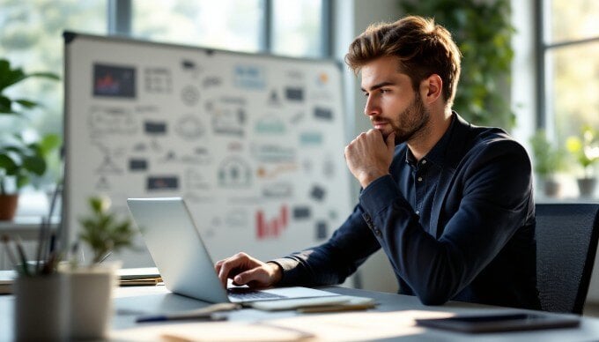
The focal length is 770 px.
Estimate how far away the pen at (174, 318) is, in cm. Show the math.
Edges: (136, 319), (227, 317)
Actual size across the view ≈ 15.2 cm
Size in the image = √((227 − 136)² + (319 − 317)²) = 91 px
Distance = focal length × actual size ÷ size in the image = 770 × 15.2 ÷ 91 = 128.6 cm
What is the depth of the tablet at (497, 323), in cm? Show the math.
Edges: (419, 326), (578, 318)
Actual size across the view ≈ 24.6 cm
Size in the image = √((578 − 419)² + (326 − 318)²) = 159 px
Distance = focal length × actual size ÷ size in the image = 770 × 24.6 ÷ 159 = 119.1 cm
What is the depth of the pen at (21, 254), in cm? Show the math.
Edges: (17, 237), (26, 275)
Actual size across the view ≈ 5.6 cm
Size in the image = √((26 − 17)² + (275 − 237)²) = 39 px
Distance = focal length × actual size ÷ size in the image = 770 × 5.6 ÷ 39 = 110.6 cm
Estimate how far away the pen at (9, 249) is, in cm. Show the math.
Edges: (3, 235), (16, 266)
Actual size across the view ≈ 5.0 cm
Size in the image = √((16 − 3)² + (266 − 235)²) = 34 px
Distance = focal length × actual size ÷ size in the image = 770 × 5.0 ÷ 34 = 113.2 cm
